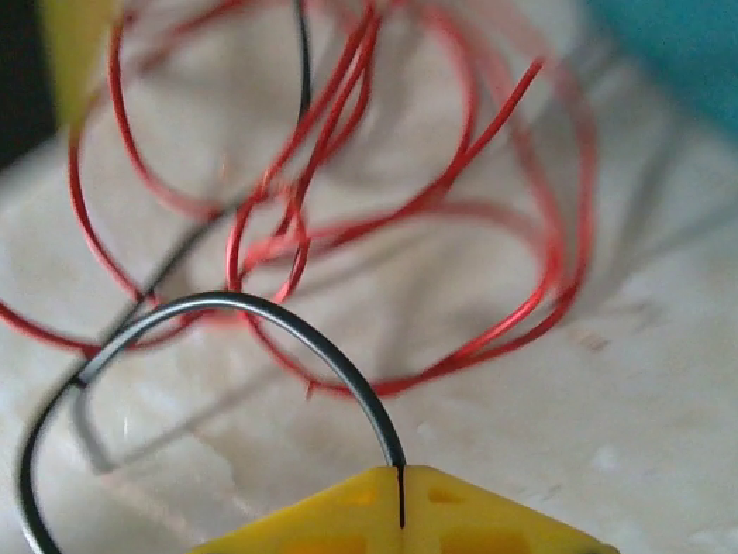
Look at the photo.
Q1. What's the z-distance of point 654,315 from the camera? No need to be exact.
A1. Around 171mm.

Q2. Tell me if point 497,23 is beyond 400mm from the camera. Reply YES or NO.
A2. NO

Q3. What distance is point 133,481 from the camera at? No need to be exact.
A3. 172mm or so.

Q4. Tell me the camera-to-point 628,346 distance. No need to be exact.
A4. 170mm or so.

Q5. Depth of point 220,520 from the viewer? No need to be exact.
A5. Looks like 169mm.

